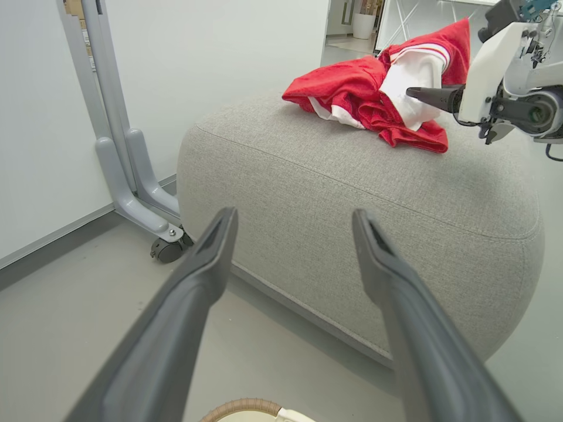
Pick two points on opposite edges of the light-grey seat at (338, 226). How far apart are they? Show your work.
True span ≈ 53.2 cm
Edge pixels: (177, 197), (543, 264)
Span in pixels = sqrt((543 - 177)^2 + (264 - 197)^2) = 372 px
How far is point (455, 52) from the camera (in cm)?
38.5
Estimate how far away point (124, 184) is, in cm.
67.2
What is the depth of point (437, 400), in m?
0.055
